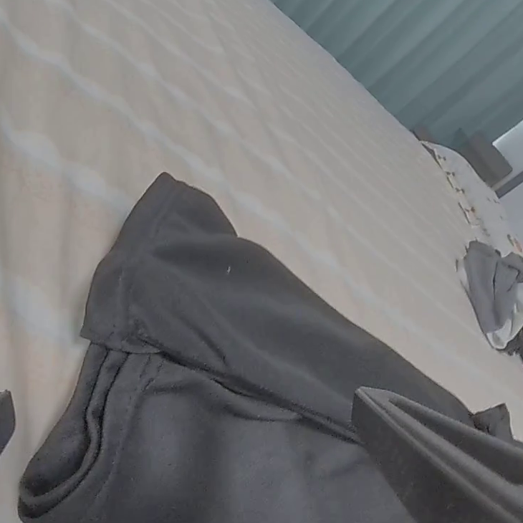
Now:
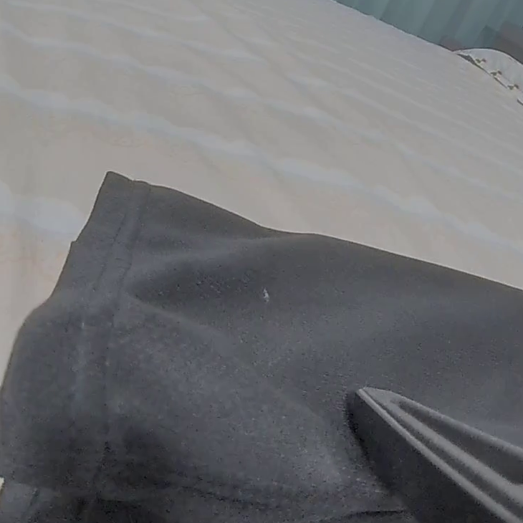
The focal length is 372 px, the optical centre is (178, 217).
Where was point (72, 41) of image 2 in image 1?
[115, 39]
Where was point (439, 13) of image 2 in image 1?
[423, 102]
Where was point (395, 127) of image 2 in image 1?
[333, 193]
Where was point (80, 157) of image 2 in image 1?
[109, 144]
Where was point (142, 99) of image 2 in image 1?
[157, 112]
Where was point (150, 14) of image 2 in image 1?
[178, 31]
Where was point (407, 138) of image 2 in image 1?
[339, 205]
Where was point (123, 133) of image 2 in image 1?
[139, 135]
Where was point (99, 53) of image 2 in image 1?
[133, 58]
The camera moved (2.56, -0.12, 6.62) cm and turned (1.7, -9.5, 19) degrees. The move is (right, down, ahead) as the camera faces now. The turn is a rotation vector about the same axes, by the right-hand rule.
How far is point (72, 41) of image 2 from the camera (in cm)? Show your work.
In image 1: (115, 39)
Lens distortion: too large to triangulate
Depth by eye: about 24.3 cm
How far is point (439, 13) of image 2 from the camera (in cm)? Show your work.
In image 1: (423, 102)
Lens distortion: too large to triangulate
Depth by eye: about 127.9 cm
